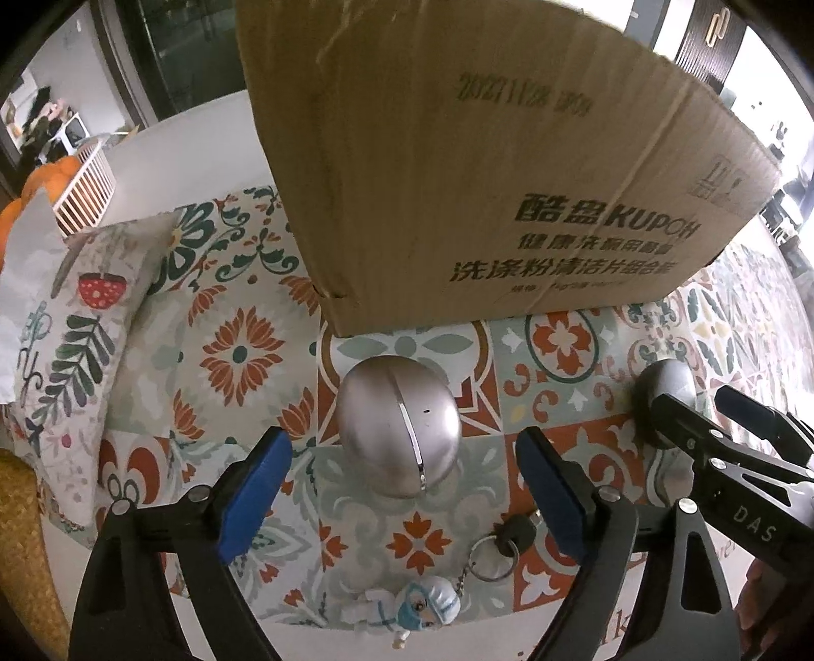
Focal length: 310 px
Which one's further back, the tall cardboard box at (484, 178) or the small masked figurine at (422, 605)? the small masked figurine
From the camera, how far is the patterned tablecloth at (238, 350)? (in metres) 0.159m
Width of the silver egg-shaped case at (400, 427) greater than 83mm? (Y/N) N
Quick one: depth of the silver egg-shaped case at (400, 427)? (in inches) 4.7in
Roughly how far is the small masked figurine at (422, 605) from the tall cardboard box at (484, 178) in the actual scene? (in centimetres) 15.0cm
